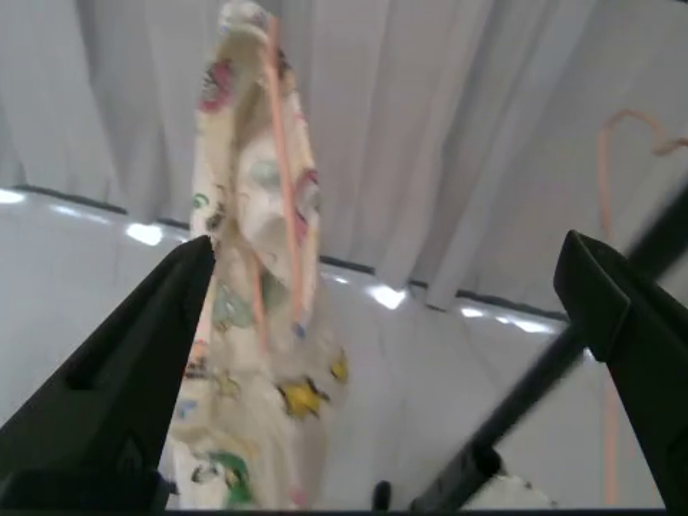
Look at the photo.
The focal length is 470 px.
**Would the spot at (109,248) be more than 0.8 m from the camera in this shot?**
Yes.

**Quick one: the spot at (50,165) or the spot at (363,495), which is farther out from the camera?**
The spot at (50,165).

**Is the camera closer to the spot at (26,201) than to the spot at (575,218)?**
No.

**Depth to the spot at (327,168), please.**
Approx. 1.25 m.

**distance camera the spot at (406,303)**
Approx. 1.41 m.

